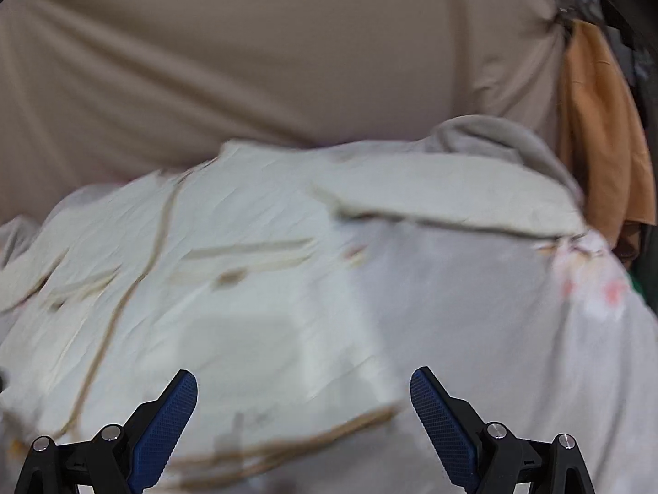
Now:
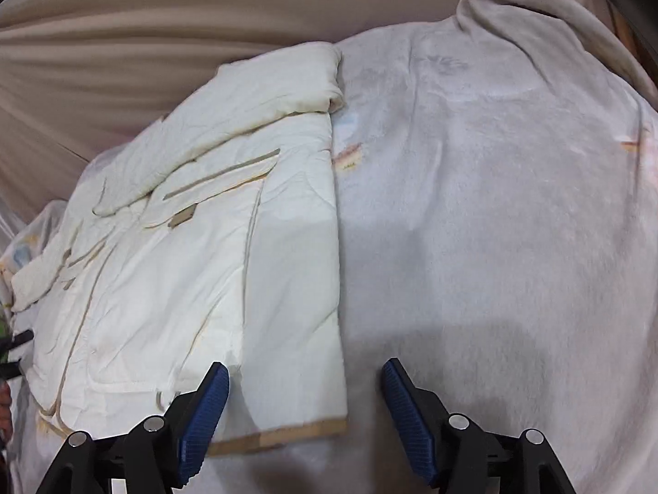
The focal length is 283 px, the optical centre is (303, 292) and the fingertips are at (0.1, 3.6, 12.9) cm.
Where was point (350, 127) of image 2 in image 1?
[351, 231]
